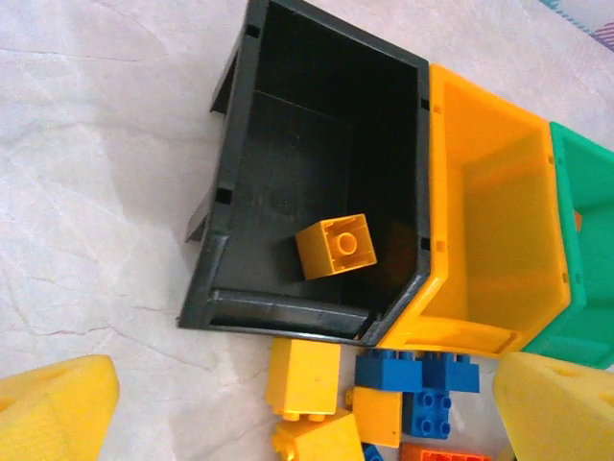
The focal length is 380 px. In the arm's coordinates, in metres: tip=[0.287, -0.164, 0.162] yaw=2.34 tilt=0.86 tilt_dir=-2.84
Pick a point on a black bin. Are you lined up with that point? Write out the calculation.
Black bin: pixel (225, 182)
Spot straight below the gripper: (188, 357)
Gap right in the image ≈ -0.006 m (as if seen from straight overhead; perspective puts the point's pixel right of the landing spot)
Gap up in the image ≈ 0.074 m
Image right, in the arm's axes = (cos(yaw), sin(yaw)) = (cos(2.34), sin(2.34)) = (-0.696, 0.718)
Image up, in the arm's axes = (-sin(yaw), cos(yaw)) = (-0.718, -0.696)
Move = gap right * image right + gap up * image up = -0.006 * (-0.696, 0.718) + 0.074 * (-0.718, -0.696) = (-0.049, -0.056) m
Target = tip + move = (0.287, -0.164) + (-0.049, -0.056) = (0.238, -0.220) m
Length of the move = sqrt((-0.049)^2 + (-0.056)^2) = 0.074 m
Lined up (within 0.02 m)? 0.074 >= 0.02, so no
